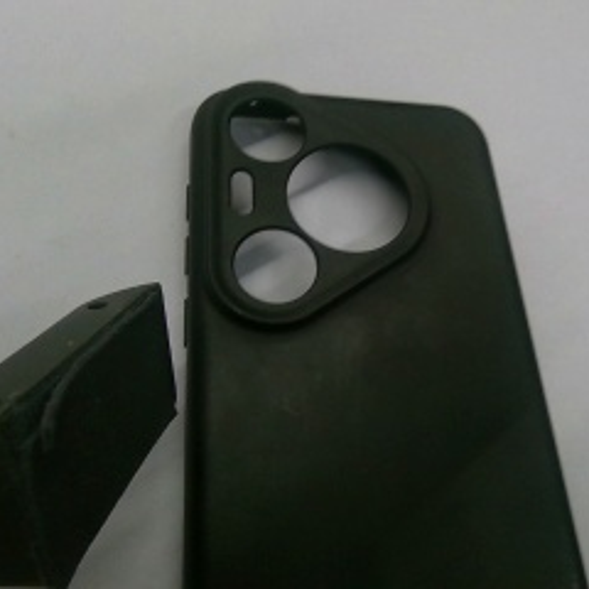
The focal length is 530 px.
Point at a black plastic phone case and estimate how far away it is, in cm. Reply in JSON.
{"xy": [376, 474], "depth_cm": 10.5}
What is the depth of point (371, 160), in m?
0.14
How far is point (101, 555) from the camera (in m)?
0.10
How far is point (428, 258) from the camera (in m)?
0.13
